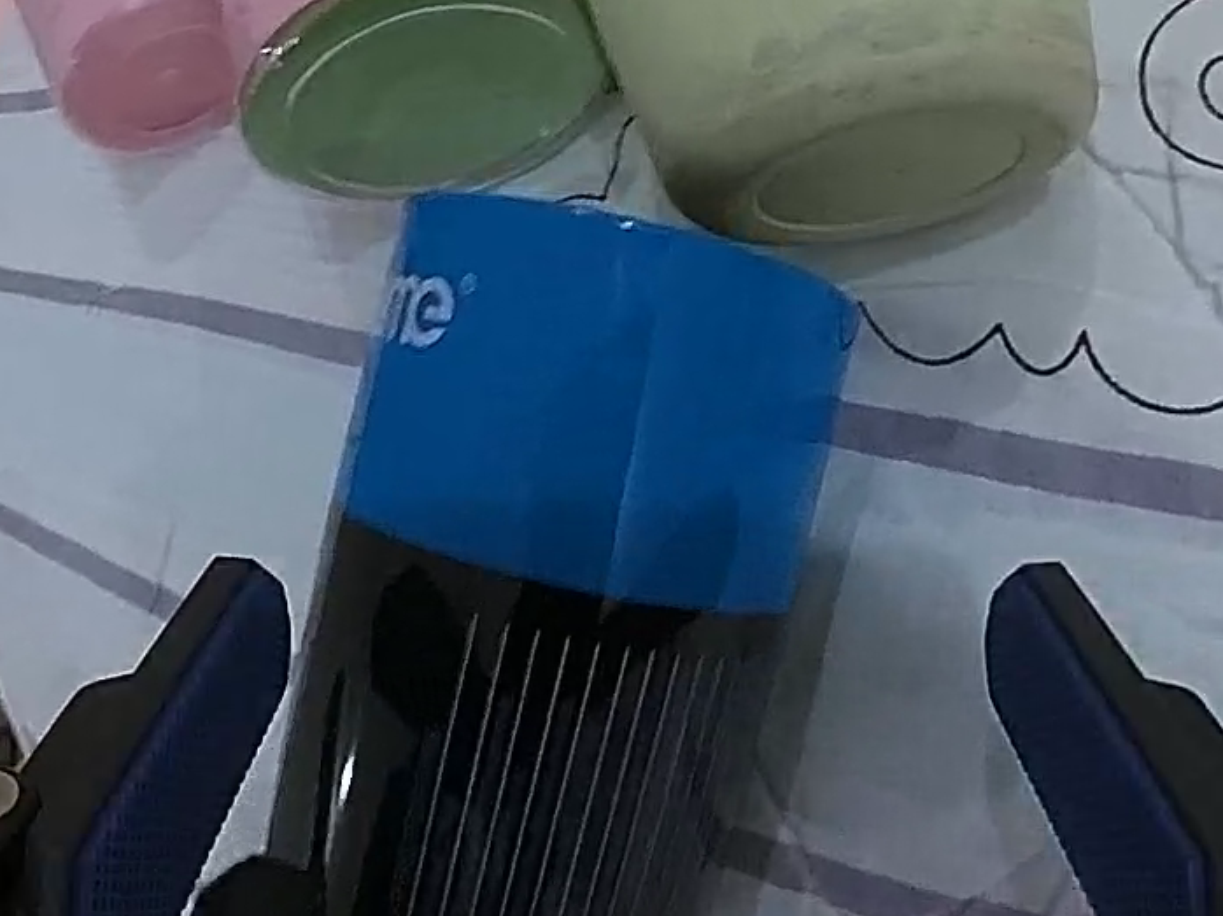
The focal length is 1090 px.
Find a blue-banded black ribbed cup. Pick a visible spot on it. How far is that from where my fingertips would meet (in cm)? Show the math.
Where the fingertips would meet: at (642, 595), depth ≈ 12.9 cm
Blue-banded black ribbed cup: at (598, 405), depth ≈ 11.9 cm
Ahead = object depth - fingertip depth = 11.9 - 12.9 = -1.0 cm
Right of the fingertips ≈ -0.5 cm
Down from the fingertips ≈ -2.5 cm
Distance = √(ahead² + right² + down²) = √((-1.0)² + (-0.5)² + (-2.5)²) = 2.7 cm
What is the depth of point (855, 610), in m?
0.153
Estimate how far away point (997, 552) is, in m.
0.145
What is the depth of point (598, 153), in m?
0.197
